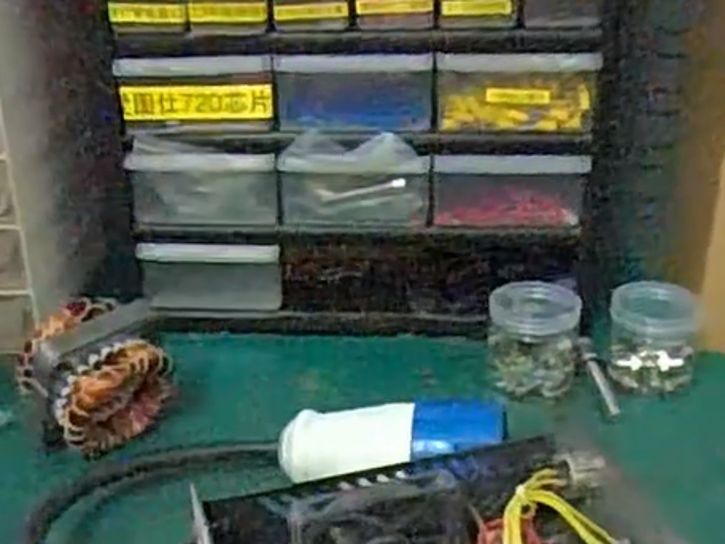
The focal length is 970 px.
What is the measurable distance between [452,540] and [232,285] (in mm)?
353

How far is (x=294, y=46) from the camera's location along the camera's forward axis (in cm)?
68.9

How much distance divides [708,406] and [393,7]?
347mm

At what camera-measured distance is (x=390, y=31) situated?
0.68 meters

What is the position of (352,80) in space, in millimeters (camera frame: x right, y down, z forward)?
(-8, -138, 700)

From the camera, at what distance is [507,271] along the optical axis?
80.2cm

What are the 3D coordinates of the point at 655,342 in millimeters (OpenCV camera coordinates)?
(208, 50, 699)

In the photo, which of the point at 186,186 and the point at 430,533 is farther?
the point at 186,186

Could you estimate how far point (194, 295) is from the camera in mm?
764

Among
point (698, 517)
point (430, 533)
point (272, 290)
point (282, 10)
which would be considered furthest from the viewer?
point (272, 290)

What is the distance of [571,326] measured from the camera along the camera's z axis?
697 millimetres

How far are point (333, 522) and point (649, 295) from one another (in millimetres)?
359

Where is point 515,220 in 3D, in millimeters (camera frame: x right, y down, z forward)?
(116, -39, 742)

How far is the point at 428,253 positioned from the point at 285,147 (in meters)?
0.16

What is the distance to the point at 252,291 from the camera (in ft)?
2.54

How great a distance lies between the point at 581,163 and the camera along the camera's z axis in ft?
2.36

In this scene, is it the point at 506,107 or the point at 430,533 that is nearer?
the point at 430,533

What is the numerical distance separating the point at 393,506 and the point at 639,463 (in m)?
0.23

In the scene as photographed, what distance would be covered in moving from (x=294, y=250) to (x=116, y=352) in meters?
0.21

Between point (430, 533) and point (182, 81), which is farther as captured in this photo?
point (182, 81)

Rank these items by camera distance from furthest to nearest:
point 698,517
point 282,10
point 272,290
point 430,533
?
point 272,290 → point 282,10 → point 698,517 → point 430,533

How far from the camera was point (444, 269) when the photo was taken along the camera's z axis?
80.6 centimetres

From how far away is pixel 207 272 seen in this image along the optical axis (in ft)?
2.51
